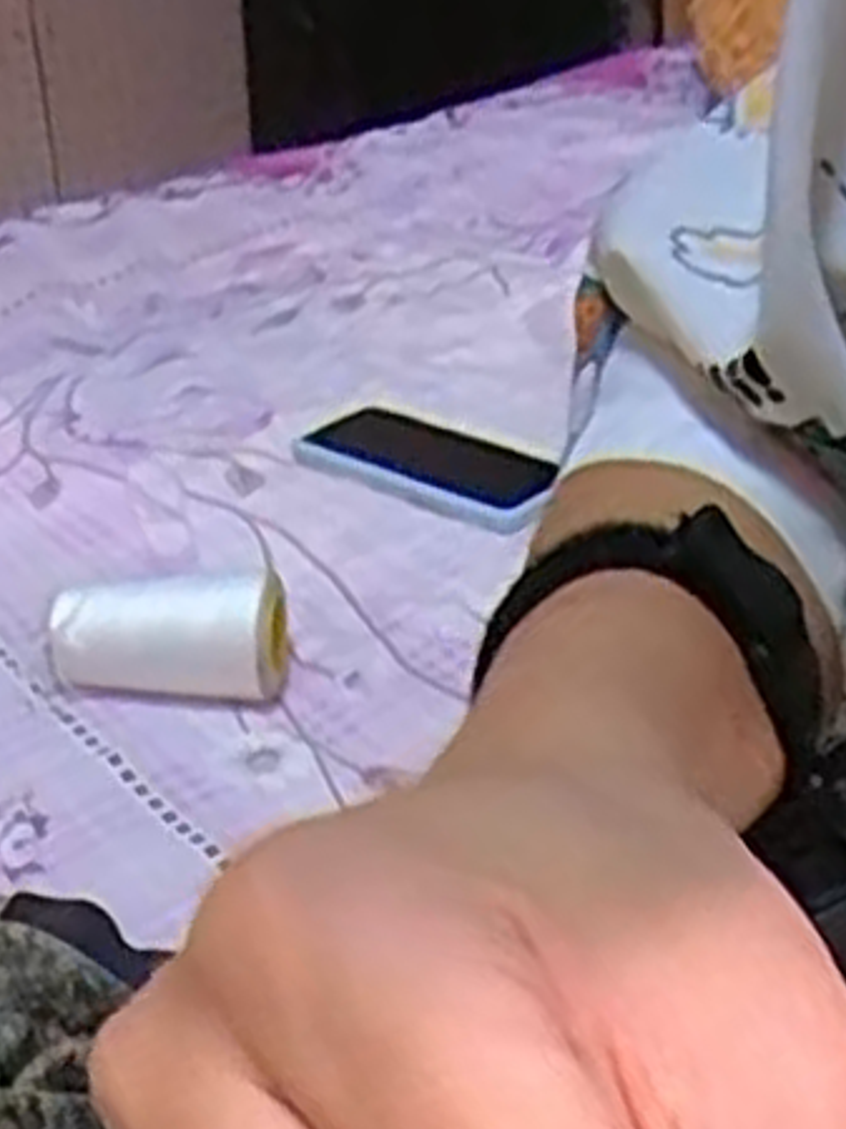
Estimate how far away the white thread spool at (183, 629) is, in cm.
78.6
